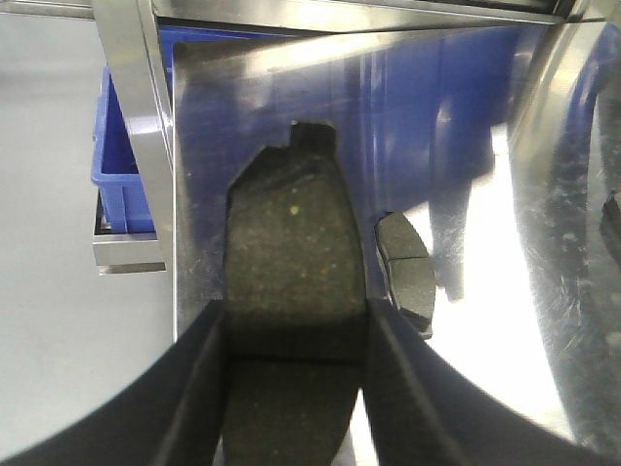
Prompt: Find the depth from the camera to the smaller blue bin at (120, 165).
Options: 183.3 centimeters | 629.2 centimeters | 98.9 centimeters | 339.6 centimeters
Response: 98.9 centimeters

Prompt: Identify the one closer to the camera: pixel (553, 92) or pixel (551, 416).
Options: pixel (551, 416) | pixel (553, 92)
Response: pixel (551, 416)

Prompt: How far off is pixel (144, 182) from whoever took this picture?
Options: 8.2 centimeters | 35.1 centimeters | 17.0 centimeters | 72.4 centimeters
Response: 72.4 centimeters

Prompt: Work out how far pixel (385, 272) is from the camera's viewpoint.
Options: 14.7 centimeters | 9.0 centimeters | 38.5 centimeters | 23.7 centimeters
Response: 38.5 centimeters

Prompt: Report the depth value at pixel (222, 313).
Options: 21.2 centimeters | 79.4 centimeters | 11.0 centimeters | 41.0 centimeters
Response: 11.0 centimeters

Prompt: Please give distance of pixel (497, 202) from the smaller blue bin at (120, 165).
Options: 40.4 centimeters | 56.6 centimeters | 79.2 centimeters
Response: 79.2 centimeters

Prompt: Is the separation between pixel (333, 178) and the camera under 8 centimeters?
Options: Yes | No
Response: No

